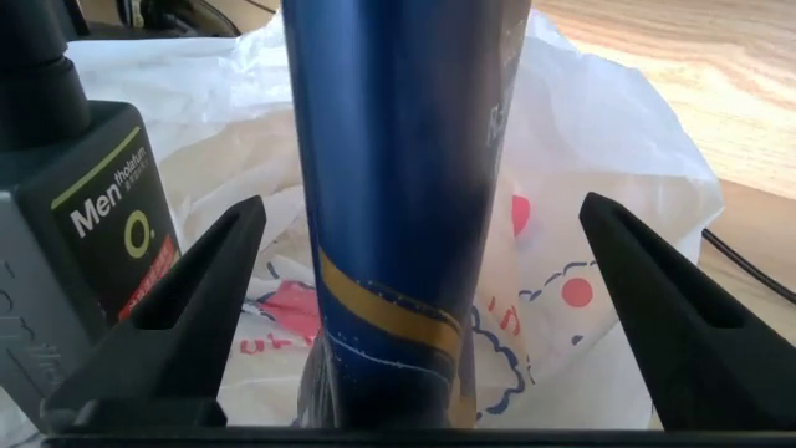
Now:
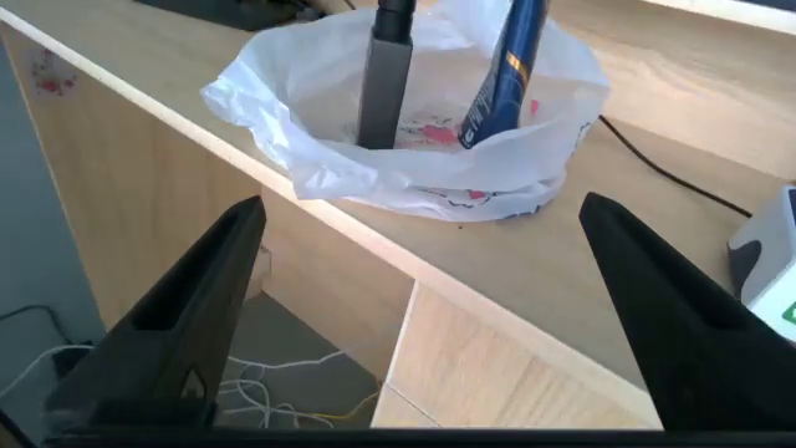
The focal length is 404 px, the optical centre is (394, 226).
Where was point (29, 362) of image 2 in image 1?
out of view
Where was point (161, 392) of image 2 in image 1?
on the gripper
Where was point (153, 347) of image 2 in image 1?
on the gripper
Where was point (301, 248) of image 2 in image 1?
hidden
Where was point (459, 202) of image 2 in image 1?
out of view
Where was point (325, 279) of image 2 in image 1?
hidden
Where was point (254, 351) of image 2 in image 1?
out of view
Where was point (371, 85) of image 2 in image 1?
out of view
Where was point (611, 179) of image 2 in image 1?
hidden
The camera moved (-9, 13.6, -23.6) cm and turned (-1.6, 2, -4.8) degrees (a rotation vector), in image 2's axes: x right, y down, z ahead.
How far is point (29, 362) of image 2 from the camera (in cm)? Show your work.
In image 1: out of view, so can't triangulate
Estimated depth ~ 112.5 cm
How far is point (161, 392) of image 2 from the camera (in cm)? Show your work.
In image 1: it moves with the camera, so can't triangulate
Estimated depth ~ 6.3 cm
